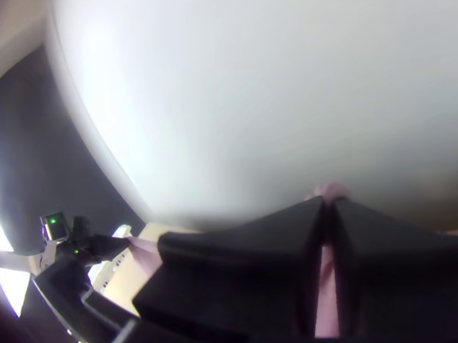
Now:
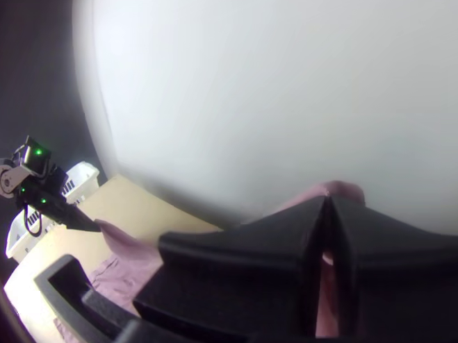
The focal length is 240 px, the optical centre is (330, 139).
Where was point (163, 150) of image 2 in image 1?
[176, 182]
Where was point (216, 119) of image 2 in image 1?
[197, 129]
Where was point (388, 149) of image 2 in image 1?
[367, 77]
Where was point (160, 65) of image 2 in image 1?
[139, 104]
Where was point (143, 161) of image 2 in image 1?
[168, 201]
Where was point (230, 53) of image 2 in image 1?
[179, 59]
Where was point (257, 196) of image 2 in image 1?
[267, 191]
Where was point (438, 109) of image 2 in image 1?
[399, 3]
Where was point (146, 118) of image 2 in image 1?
[151, 159]
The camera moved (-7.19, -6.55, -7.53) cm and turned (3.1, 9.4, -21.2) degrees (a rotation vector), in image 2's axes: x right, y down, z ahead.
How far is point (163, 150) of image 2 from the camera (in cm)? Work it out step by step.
Match in image 1: (176, 182)
Lens distortion: too large to triangulate
Depth ≈ 57.6 cm
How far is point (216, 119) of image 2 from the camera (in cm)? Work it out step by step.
Match in image 1: (197, 129)
Lens distortion: too large to triangulate
Depth ≈ 45.9 cm
